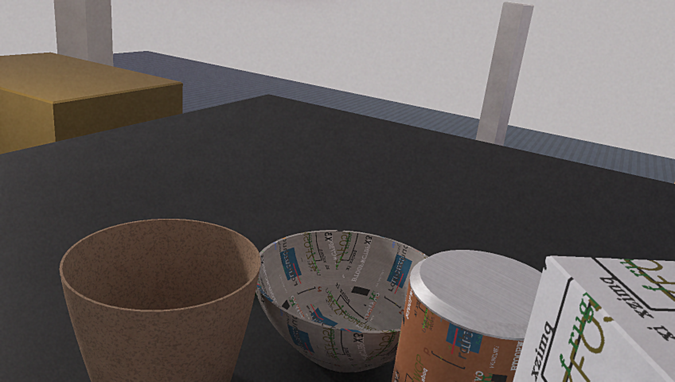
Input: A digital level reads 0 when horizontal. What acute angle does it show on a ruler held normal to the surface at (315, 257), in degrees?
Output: 27°
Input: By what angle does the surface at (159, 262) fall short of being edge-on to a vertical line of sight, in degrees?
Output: 9°
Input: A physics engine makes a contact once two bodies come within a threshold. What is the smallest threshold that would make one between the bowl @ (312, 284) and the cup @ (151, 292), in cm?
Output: 1 cm
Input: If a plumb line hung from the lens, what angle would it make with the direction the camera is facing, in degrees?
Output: 69°
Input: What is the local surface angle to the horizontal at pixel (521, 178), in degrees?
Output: 0°
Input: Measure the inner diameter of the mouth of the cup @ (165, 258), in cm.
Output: 10 cm
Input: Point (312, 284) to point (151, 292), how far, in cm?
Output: 12 cm
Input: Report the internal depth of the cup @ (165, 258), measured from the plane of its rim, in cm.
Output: 9 cm
